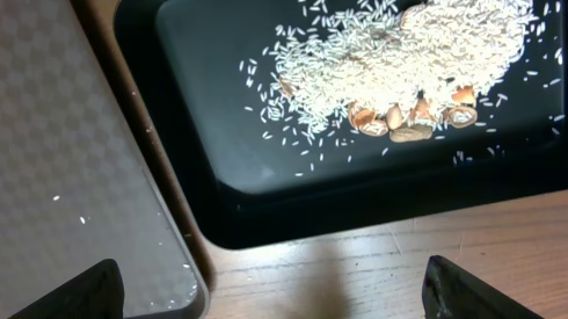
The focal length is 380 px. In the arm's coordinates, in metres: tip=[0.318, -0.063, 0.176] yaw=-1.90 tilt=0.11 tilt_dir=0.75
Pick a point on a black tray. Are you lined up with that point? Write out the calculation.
Black tray: at (197, 19)
Spot straight below the gripper: (292, 105)
Gap right in the picture ~ -0.065 m
Gap up in the picture ~ 0.058 m
Picture right, in the arm's axes = (cos(yaw), sin(yaw)) = (cos(-1.90), sin(-1.90)) = (-0.323, -0.946)
Picture up, in the arm's axes = (-sin(yaw), cos(yaw)) = (0.946, -0.323)
Move = gap right * picture right + gap up * picture up = -0.065 * (-0.323, -0.946) + 0.058 * (0.946, -0.323) = (0.076, 0.043) m
New position = tip + move = (0.318, -0.063) + (0.076, 0.043) = (0.394, -0.020) m
Distance to move = sqrt(0.076**2 + 0.043**2) = 0.087 m
Lined up (within 0.02 m)? 0.087 >= 0.02, so no
